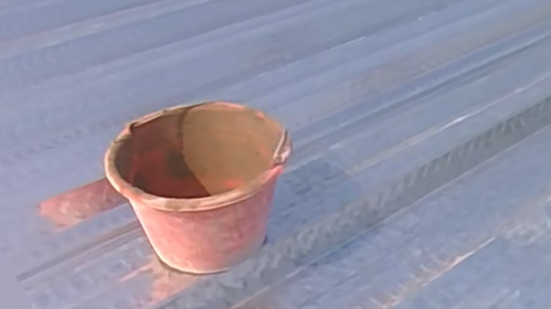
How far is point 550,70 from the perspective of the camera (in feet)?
4.36

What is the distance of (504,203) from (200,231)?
52.0 cm

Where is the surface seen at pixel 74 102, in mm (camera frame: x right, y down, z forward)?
(-407, -106, 1279)

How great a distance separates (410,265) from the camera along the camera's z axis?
0.91m

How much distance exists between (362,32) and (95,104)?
2.303 ft

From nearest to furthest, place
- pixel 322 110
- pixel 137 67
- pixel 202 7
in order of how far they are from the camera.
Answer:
pixel 322 110 < pixel 137 67 < pixel 202 7

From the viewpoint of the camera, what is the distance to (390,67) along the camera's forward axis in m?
1.36

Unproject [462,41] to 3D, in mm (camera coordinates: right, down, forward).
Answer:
(442, -268, 1495)

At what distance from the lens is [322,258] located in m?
0.92

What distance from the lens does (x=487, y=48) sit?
4.860ft

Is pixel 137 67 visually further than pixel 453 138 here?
Yes

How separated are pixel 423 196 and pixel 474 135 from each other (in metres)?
0.17

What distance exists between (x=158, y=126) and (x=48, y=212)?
0.902ft

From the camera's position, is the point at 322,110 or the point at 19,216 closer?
the point at 19,216

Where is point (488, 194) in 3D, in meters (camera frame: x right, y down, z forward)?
(0.352, 0.067, 1.038)

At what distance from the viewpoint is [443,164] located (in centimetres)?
106.5

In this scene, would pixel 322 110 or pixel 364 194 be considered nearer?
pixel 364 194

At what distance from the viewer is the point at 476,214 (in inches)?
39.26

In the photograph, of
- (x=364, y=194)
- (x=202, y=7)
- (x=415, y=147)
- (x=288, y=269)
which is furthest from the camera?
(x=202, y=7)

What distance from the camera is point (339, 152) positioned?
3.620 feet

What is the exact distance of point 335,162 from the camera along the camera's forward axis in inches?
41.59

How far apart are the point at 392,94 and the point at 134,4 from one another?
0.83m

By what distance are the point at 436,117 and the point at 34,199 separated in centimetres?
71.3
